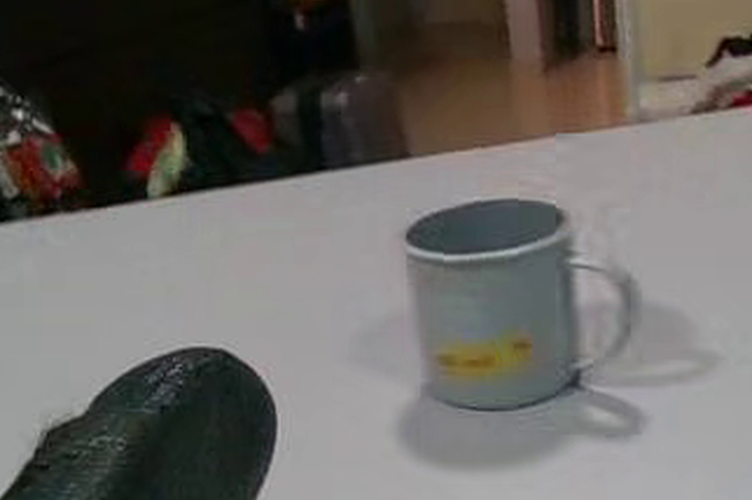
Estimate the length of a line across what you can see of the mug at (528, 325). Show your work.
Actual span ≈ 9.7 cm
Opposite edges: (508, 198), (541, 399)
Span in pixels = √((541 − 508)² + (399 − 198)²) = 204 px
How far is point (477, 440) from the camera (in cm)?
40.8
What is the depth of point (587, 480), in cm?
37.7
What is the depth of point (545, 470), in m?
0.385
